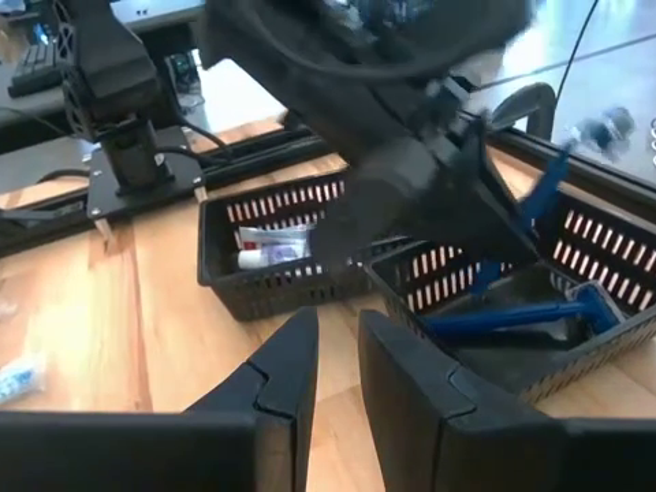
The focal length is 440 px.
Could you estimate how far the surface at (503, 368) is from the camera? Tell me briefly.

From the viewpoint of this photo, the surface at (503, 368) is 10.2 in away.

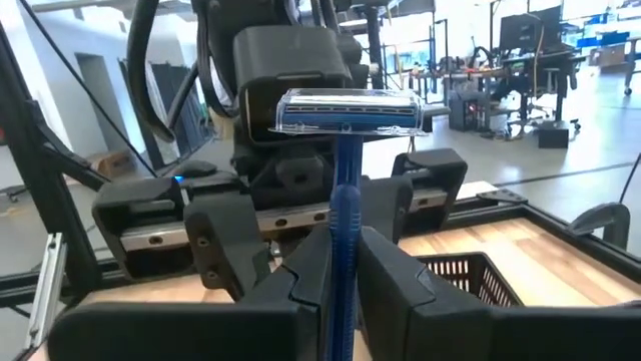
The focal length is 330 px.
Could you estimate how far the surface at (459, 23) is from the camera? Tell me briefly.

From the viewpoint of this photo, the surface at (459, 23) is 166.9 in away.

